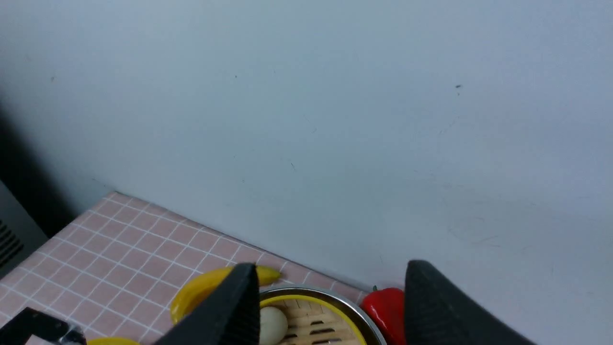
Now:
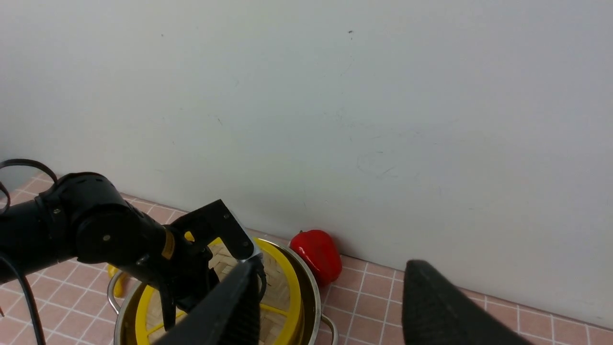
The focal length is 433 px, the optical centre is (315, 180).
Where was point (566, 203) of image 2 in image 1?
out of view
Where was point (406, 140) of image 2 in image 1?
[516, 211]
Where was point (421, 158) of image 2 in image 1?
[532, 233]
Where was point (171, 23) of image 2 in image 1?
[243, 64]
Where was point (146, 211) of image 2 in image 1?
[213, 244]
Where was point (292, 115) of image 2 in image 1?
[374, 169]
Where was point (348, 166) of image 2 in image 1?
[437, 229]
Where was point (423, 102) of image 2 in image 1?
[544, 174]
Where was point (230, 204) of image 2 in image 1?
[298, 247]
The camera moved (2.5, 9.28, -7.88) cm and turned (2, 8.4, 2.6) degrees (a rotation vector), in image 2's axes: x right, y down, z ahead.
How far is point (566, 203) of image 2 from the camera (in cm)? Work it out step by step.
In image 1: out of view, so can't triangulate
Depth ≈ 53.7 cm
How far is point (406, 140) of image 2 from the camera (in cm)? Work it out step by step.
In image 1: (516, 211)
Lens distortion: small
Without the rotation = (516, 211) rotated by (-2, -8.4, -2.6) degrees = (445, 217)
Shift in y = 217 - 140 = 77 px
Pixels from centre = 217 - 180 = 37 px
Depth = (focal length * move down - pixels from centre * move ahead) / shift = (433 * 9.28 - 37 * (-7.88)) / 77 = (4018.24 - (-291.56)) / 77 = 4309.8 / 77 = 56.0 cm
